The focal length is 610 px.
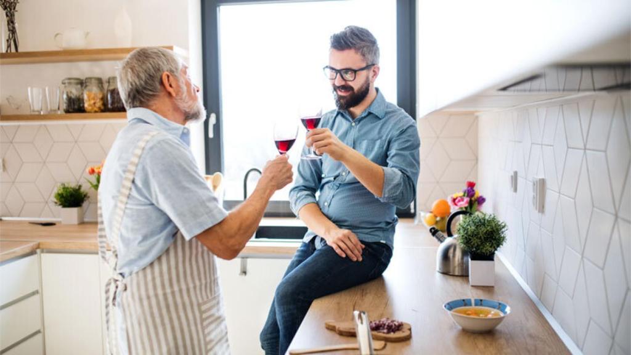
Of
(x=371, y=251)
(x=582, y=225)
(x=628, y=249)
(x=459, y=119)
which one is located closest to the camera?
(x=628, y=249)

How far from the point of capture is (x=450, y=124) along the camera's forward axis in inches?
124

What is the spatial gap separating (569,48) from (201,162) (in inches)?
120

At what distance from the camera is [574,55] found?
0.52 meters

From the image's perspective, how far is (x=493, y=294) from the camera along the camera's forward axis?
1.79 meters

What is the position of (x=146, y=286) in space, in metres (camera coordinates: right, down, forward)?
(-0.44, 0.28, 1.58)

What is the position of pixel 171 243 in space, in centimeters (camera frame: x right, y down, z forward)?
(-37, 17, 158)

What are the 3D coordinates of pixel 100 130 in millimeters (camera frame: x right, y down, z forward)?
(-1193, -262, 3400)

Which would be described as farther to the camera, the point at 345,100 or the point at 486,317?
the point at 345,100

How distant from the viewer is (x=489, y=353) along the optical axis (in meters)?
1.31

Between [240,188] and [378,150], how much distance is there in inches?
65.9

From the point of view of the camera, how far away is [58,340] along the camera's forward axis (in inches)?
114

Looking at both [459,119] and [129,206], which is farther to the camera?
[459,119]

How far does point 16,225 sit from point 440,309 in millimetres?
2579

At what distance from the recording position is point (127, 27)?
10.5ft

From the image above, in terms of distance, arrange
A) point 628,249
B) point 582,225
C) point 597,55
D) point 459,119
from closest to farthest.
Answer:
point 597,55, point 628,249, point 582,225, point 459,119

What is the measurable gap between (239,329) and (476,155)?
1.47 meters

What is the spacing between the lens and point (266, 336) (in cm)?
183

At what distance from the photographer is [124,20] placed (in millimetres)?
3189

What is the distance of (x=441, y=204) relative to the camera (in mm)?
2752

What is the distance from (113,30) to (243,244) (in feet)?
7.19

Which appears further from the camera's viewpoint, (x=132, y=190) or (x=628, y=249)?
(x=132, y=190)

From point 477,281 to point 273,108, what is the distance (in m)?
1.86
